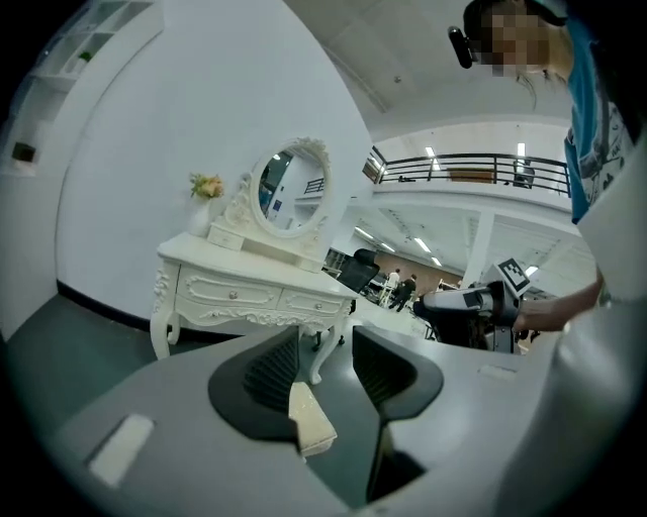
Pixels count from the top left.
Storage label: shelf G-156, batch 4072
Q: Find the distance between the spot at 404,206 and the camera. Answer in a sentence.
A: I'd estimate 301 centimeters.
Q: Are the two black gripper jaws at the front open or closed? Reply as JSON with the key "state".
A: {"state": "open"}
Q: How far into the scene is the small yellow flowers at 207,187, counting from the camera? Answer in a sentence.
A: It's about 57 centimeters away.
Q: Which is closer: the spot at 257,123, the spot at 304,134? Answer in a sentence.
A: The spot at 257,123 is in front.
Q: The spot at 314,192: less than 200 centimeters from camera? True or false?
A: True
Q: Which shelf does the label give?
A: G-156
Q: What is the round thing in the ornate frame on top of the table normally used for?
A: Looking at your reflection
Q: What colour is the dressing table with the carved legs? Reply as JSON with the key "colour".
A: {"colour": "white"}
